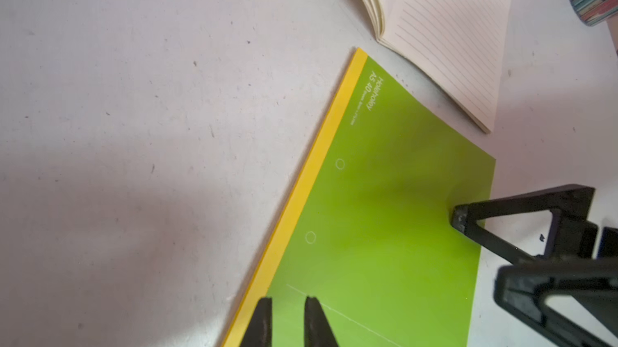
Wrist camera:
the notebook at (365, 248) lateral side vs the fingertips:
right
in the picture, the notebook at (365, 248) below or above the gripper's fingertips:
above
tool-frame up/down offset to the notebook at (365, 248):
down 41 millimeters
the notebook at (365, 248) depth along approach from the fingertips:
72 millimeters
